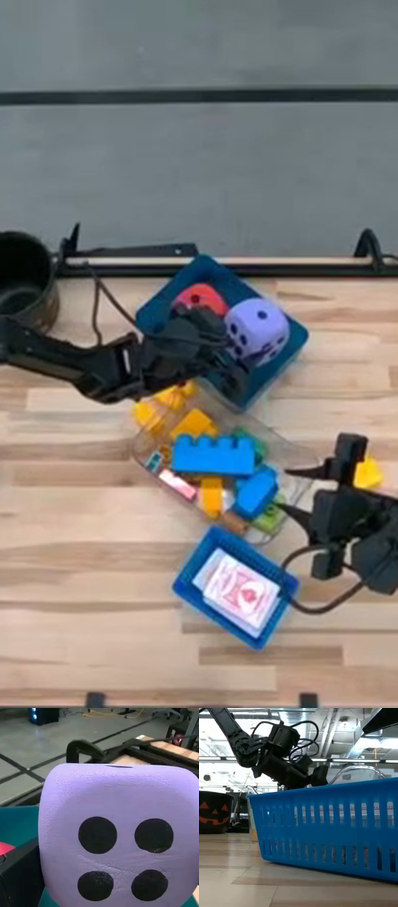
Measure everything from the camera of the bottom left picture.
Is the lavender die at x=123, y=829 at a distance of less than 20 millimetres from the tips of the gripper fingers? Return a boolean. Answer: False
